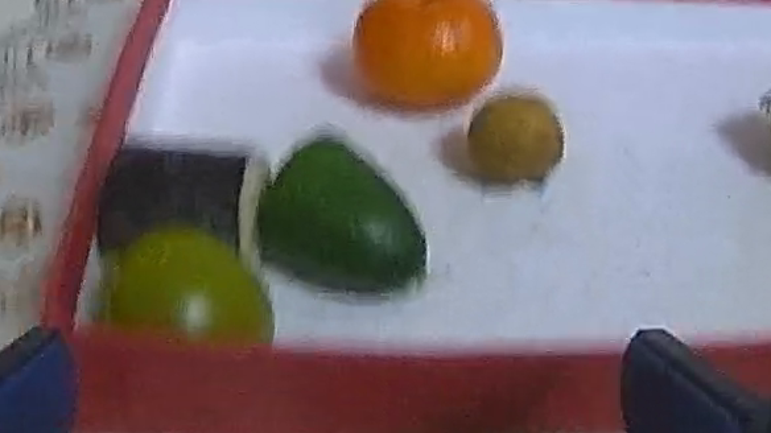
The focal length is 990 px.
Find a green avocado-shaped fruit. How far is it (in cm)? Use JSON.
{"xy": [339, 218], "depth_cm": 22.3}
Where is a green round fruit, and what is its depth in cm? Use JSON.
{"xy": [188, 297], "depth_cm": 19.3}
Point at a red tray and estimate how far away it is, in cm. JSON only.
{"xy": [511, 390], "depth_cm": 18.1}
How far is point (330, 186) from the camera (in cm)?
22.5
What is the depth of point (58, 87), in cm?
32.6
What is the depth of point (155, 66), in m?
0.306
